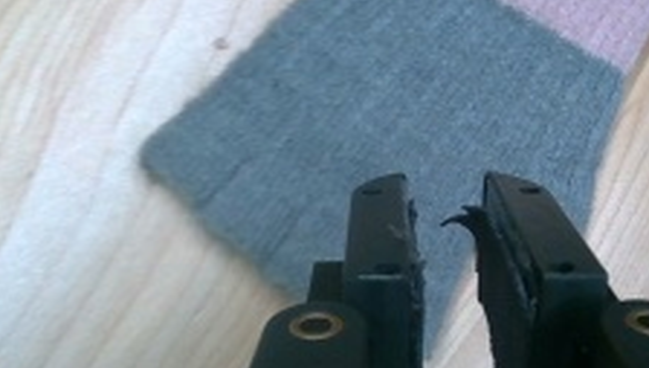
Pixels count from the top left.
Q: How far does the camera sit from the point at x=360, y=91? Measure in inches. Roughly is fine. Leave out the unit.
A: 7
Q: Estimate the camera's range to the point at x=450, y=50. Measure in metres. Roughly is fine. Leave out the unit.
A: 0.19
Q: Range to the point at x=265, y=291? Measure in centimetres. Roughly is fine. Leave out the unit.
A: 17
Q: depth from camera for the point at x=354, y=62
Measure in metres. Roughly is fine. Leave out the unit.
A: 0.19
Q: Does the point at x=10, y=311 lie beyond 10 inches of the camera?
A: no
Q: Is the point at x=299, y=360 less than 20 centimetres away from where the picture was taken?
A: yes
